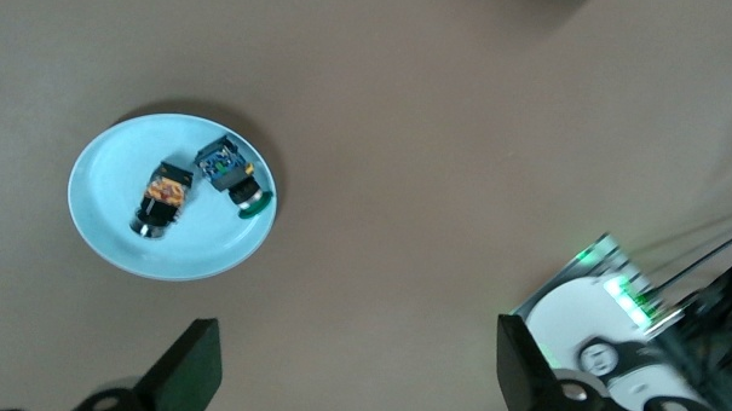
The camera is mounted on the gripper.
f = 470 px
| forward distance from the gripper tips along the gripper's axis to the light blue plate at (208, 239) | 326 mm |
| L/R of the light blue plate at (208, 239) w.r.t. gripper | left |
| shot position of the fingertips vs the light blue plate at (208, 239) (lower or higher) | lower |
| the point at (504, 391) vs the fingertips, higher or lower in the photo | lower |
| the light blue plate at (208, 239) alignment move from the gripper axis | left 183 mm, down 64 mm |
